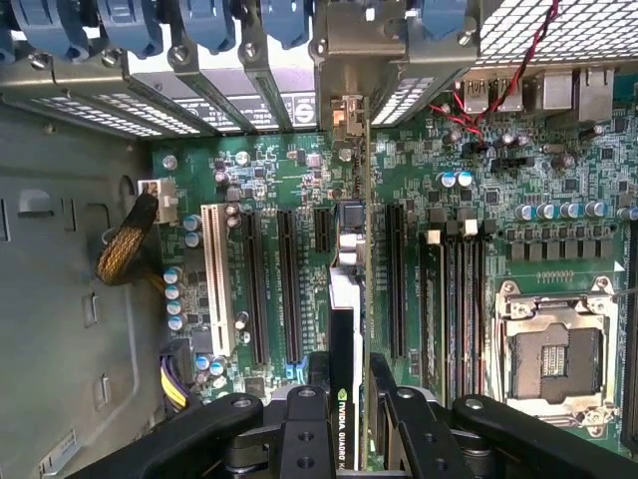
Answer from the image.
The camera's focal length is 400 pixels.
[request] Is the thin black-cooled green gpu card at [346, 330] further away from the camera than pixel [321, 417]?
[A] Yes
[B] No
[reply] A
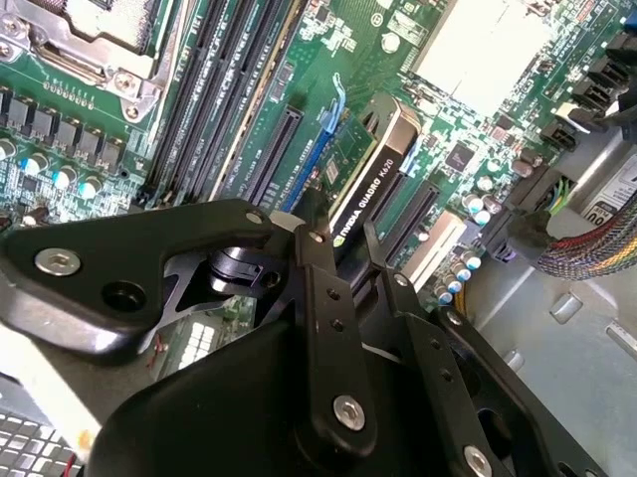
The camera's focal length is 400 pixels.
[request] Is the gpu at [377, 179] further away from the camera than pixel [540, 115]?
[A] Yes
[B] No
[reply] B
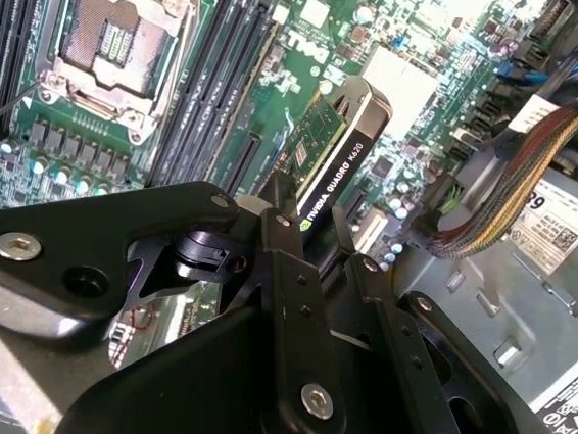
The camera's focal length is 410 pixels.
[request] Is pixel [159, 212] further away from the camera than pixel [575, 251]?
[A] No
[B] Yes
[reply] A
